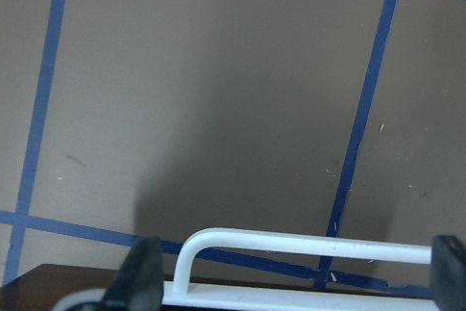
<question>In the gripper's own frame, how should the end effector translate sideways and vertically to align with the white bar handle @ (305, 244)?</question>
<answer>Go 0.7 cm to the right and 3.0 cm down.</answer>
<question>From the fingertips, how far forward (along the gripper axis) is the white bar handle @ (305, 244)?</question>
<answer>Around 5.9 cm to go.</answer>
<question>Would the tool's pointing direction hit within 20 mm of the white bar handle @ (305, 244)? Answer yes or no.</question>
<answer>No.</answer>
